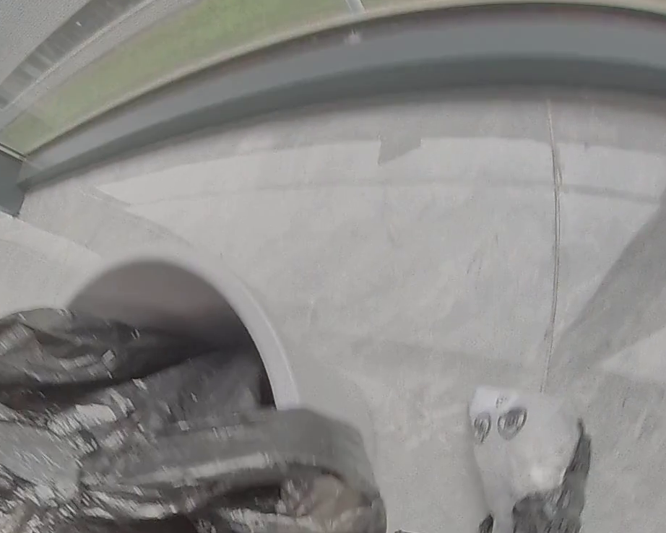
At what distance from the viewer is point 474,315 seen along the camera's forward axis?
1.125ft

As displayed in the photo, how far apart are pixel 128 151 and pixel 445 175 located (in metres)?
0.53

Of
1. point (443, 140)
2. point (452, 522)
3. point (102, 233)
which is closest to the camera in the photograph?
point (452, 522)

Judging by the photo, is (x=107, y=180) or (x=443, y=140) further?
(x=107, y=180)

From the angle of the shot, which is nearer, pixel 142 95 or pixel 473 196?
pixel 473 196

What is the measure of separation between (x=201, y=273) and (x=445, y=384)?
0.25 m

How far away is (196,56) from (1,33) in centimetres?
33.4

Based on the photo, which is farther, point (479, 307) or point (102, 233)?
point (102, 233)

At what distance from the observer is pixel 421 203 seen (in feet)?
1.29

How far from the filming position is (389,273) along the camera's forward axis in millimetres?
381

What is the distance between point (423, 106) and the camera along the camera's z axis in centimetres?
42.5

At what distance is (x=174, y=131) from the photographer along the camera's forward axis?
554 mm

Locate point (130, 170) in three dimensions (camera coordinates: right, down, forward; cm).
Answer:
(-34.0, -18.3, 59.0)

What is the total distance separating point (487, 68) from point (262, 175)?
0.925 ft

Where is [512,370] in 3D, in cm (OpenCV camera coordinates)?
(16.0, 8.2, 31.8)

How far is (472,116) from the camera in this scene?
1.315ft

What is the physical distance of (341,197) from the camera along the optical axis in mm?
427

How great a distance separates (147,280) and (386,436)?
10.11 inches

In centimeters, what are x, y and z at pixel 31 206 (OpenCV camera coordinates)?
(-71.3, -18.7, 72.1)

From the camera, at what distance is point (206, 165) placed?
0.52 m

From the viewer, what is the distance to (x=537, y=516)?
0.696ft

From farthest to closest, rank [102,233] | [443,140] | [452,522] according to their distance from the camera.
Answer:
[102,233] → [443,140] → [452,522]

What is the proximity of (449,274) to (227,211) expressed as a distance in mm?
282
